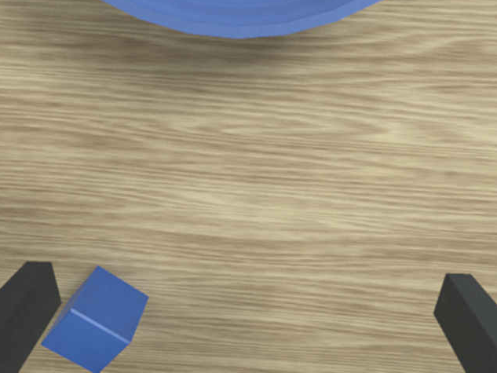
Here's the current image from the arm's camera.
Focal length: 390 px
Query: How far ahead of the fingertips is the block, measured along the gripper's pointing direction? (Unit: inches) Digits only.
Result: 2.2
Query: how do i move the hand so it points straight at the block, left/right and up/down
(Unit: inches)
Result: 2.8 left, then 2.7 down
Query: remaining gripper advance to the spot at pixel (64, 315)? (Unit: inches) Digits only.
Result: 2.2
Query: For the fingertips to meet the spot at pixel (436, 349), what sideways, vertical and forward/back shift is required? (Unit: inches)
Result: 4.1 right, then 4.5 down, then 3.1 forward
